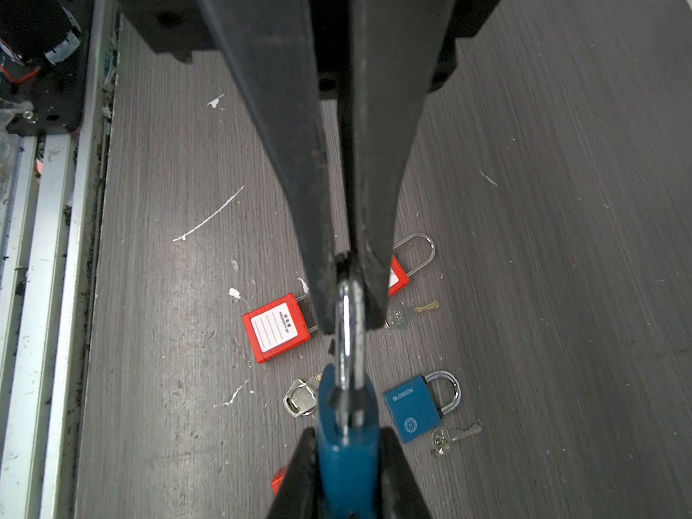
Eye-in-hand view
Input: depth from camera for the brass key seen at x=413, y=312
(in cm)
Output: 28.5 cm
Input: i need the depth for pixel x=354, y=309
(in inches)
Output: 3.0 in
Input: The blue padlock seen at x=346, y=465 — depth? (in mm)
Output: 69 mm
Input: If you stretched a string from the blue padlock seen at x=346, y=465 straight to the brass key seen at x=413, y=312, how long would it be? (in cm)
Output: 22.4 cm
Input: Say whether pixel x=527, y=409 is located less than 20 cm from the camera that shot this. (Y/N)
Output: N
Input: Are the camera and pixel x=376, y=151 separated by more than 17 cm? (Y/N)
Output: N
